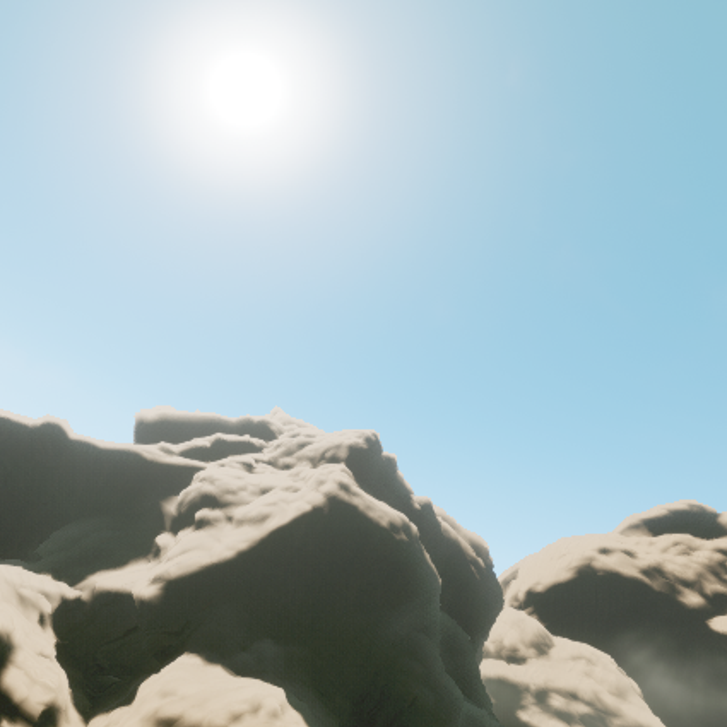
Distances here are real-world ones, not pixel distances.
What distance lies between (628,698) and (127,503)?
74930 mm

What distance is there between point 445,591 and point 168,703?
40.9 m

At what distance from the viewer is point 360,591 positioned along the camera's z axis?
3726 centimetres

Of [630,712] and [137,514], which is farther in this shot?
[630,712]

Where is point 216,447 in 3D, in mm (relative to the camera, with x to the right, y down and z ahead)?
(-15102, 9080, 54896)

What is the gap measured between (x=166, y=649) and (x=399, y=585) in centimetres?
1720

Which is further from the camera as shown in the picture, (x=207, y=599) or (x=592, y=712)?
(x=592, y=712)

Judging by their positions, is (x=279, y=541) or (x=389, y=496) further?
(x=389, y=496)

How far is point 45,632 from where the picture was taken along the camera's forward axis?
27.1m

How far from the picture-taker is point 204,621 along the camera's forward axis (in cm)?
3024

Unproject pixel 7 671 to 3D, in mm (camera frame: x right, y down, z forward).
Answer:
(-14560, 12732, 20794)

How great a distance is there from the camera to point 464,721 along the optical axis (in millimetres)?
40123

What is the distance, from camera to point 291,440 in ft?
192

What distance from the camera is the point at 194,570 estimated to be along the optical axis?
108ft

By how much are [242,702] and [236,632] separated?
827 cm

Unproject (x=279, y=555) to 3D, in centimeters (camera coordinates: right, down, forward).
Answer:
(-599, 1392, 3745)

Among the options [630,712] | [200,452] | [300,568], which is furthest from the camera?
[630,712]

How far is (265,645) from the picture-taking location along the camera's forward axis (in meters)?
31.4

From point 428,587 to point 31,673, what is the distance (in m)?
29.8

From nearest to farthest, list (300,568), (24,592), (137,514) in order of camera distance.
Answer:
(24,592) < (300,568) < (137,514)

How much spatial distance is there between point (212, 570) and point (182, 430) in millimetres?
34116

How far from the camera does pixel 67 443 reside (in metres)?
45.6

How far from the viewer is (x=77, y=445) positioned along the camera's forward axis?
45869mm
